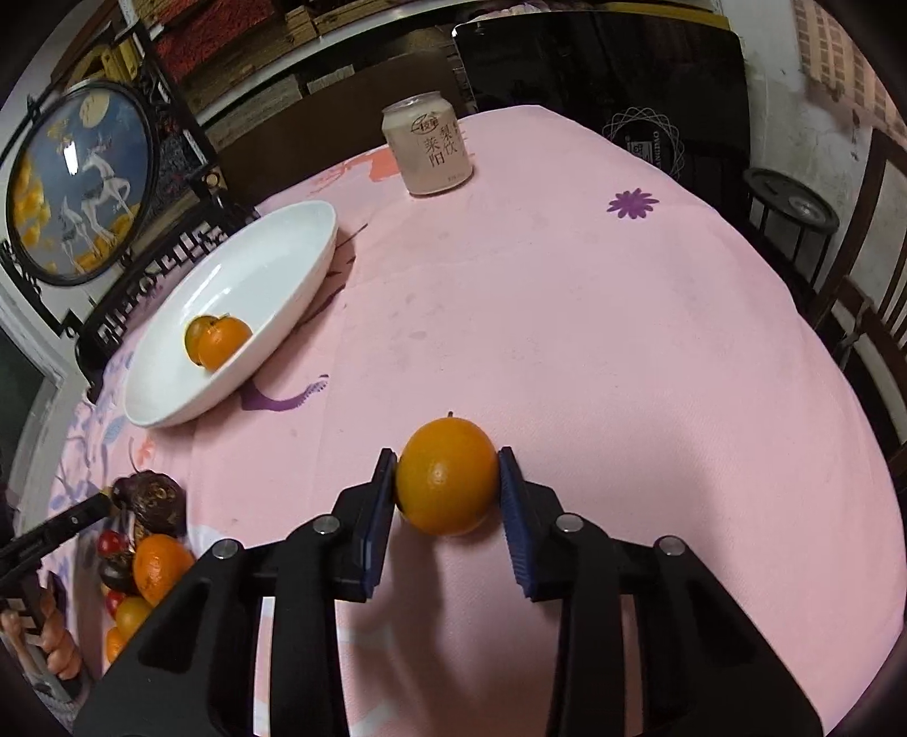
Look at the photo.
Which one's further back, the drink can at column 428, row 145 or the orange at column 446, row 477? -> the drink can
